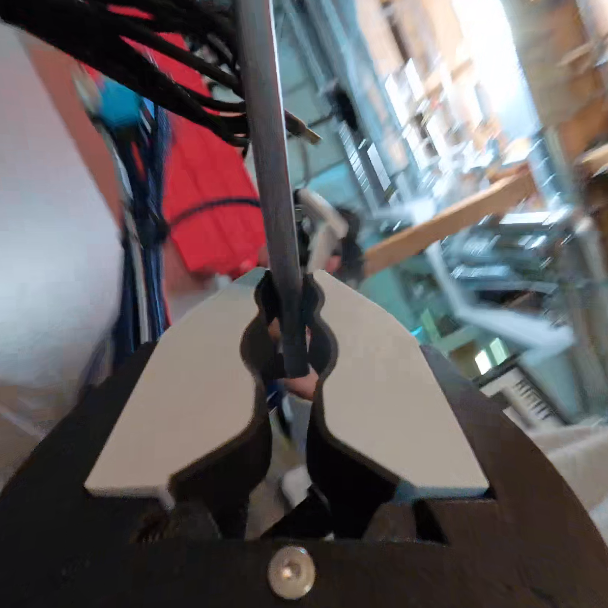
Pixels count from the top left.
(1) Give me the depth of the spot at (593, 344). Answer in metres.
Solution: about 2.742 m
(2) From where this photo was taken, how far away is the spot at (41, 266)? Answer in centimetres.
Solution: about 16.2 cm
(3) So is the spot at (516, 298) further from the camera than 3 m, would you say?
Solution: yes
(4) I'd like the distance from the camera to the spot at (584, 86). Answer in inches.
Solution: about 115.6 in
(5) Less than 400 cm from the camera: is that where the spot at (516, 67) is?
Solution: yes
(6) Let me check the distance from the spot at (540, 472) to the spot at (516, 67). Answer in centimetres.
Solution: about 299.6 cm
